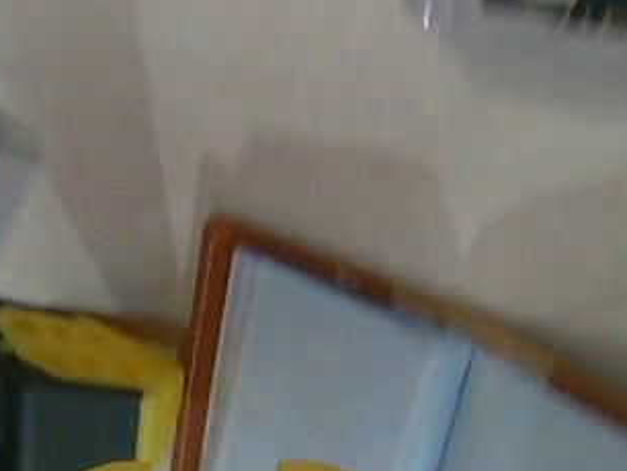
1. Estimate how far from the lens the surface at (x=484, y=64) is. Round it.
18 cm
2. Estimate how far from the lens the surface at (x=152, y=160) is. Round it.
24 cm
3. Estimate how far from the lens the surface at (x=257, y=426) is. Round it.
23 cm
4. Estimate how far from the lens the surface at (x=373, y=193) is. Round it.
21 cm
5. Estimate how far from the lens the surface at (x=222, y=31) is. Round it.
22 cm
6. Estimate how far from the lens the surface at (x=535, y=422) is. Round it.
19 cm
